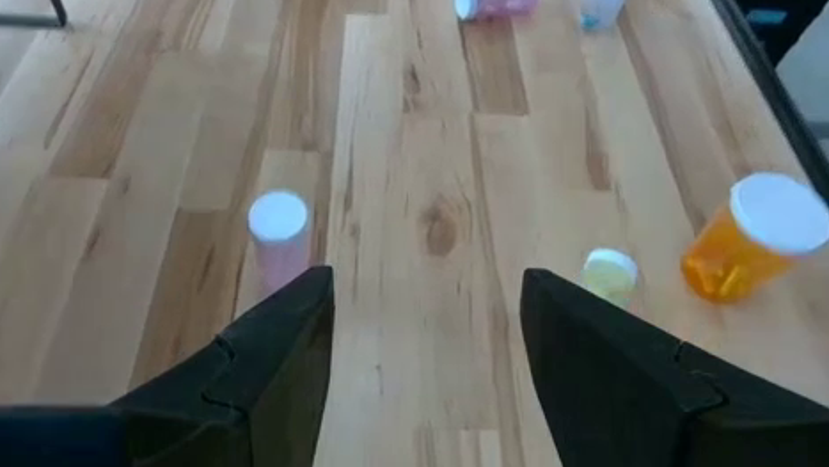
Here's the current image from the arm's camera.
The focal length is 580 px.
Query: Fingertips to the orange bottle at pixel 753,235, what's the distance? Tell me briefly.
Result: Roughly 9.0 inches.
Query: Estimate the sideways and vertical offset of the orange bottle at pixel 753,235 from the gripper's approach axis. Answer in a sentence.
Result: Move 6.4 inches to the right and 2.1 inches down.
